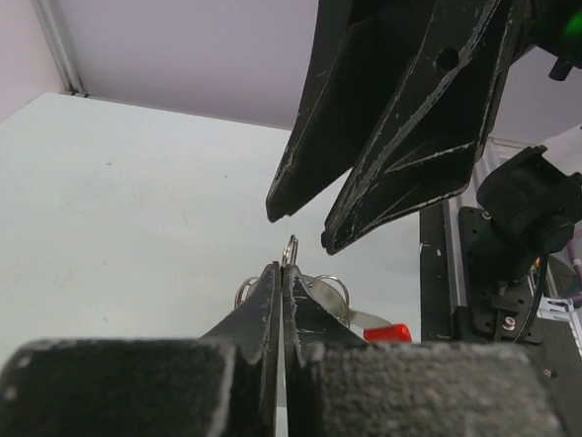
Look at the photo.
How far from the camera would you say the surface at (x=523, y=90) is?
I'd estimate 64 centimetres.
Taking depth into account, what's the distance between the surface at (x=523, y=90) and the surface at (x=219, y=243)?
My estimate is 55 centimetres.
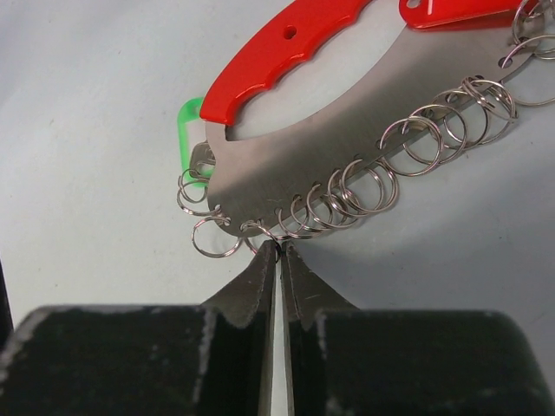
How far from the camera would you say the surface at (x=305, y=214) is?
I'd estimate 14 centimetres.
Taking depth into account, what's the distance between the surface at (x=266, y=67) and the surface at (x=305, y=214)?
My estimate is 7 centimetres.
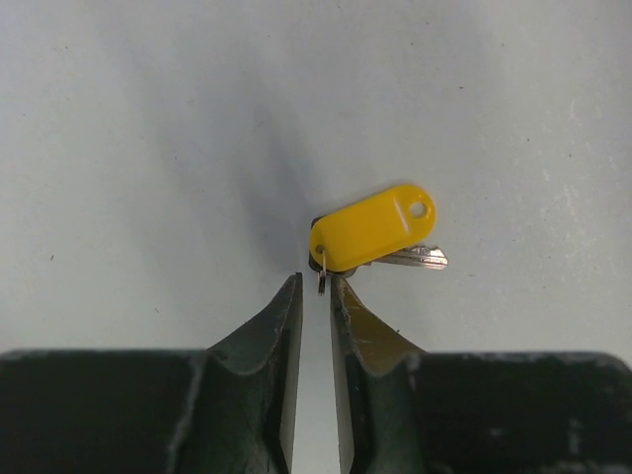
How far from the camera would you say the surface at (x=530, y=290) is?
I'd estimate 14 centimetres.
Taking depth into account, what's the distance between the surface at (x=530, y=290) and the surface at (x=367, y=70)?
My estimate is 10 centimetres.
